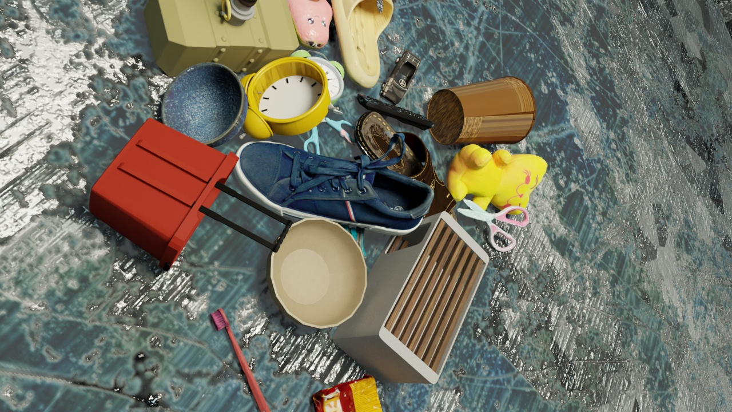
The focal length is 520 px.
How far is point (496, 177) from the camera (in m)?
0.945
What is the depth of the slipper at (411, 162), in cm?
87.6
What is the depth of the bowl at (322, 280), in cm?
73.6
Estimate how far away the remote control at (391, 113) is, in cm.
91.8
